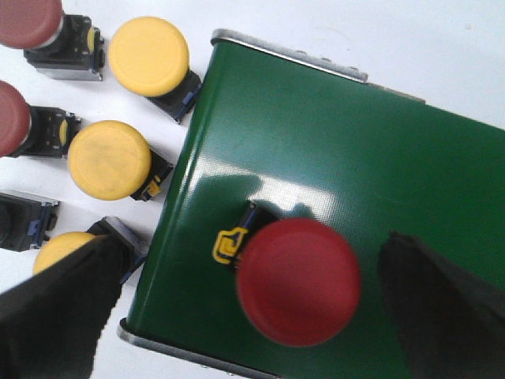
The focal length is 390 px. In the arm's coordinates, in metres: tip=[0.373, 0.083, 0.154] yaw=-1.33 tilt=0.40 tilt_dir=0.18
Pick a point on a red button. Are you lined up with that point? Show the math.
Red button: at (297, 280)
Spot straight below the gripper: (248, 267)
Offset right in the picture ≈ 0.018 m
Offset up in the picture ≈ -0.003 m
Picture right, in the arm's axes = (cos(yaw), sin(yaw)) = (cos(-1.33), sin(-1.33)) = (0.238, -0.971)
Picture up, in the arm's axes = (-sin(yaw), cos(yaw)) = (0.971, 0.238)
Move = offset right * picture right + offset up * picture up = 0.018 * (0.238, -0.971) + (-0.003) * (0.971, 0.238) = (0.001, -0.018) m
New position = tip + move = (0.373, 0.083) + (0.001, -0.018) = (0.374, 0.065) m
Distance to move = sqrt(0.001^2 + (-0.018)^2) = 0.018 m
Lined up (within 0.02 m)? 0.018 < 0.02, so yes
